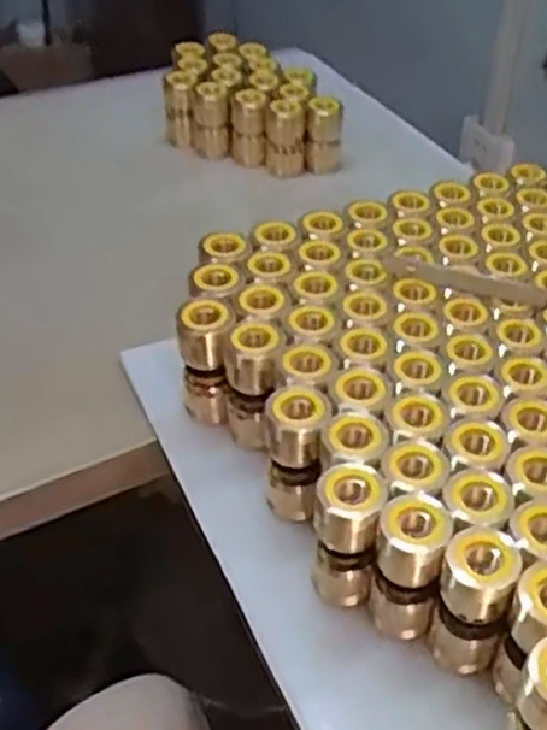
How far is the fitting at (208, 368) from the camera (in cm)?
62.0
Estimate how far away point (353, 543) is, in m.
0.494
